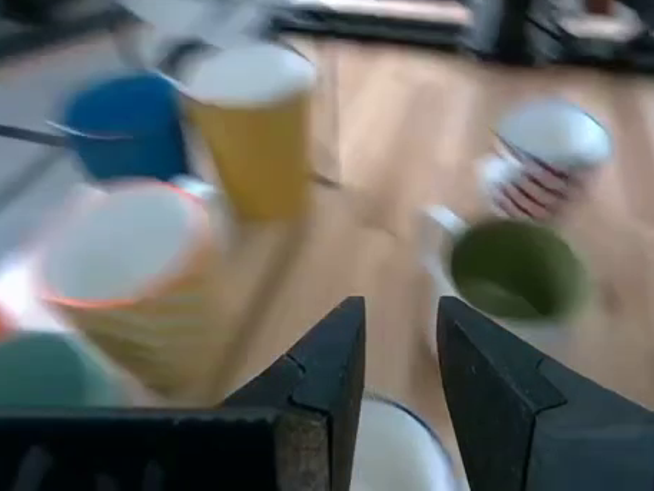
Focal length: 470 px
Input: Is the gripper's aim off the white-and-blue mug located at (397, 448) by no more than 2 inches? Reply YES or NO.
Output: NO.
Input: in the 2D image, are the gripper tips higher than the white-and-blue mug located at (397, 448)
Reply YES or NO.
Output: YES.
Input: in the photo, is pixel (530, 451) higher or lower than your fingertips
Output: Lower.
